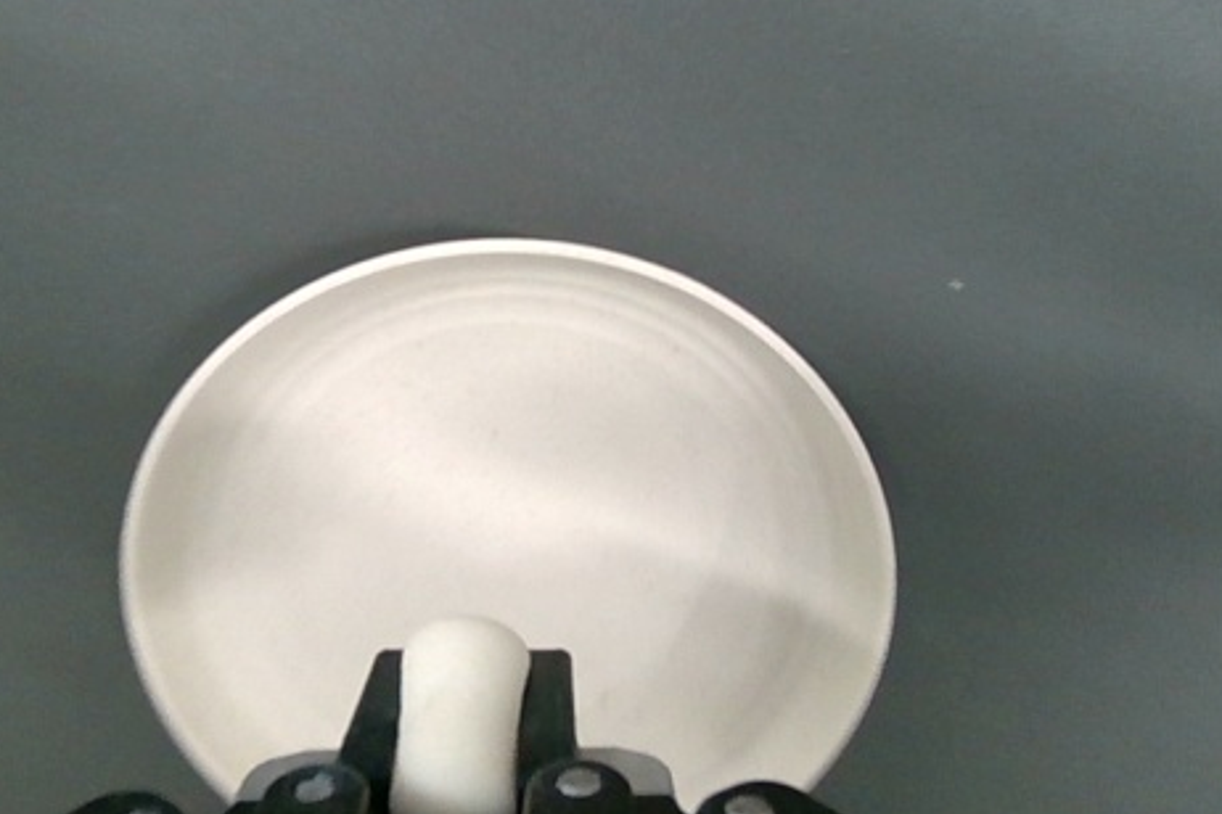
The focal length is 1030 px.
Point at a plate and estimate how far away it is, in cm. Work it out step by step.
Location: (546, 437)
Endpoints: (128, 515), (887, 523)
Span in the image = √((887 - 128)² + (523 - 515)²) = 759 px
Actual span ≈ 19.3 cm
Depth = focal length × actual span / span in the image = 1030 × 19.3 / 759 = 26.2 cm
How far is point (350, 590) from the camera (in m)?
0.292
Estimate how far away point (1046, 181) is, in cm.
25.7
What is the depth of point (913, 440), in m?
0.280
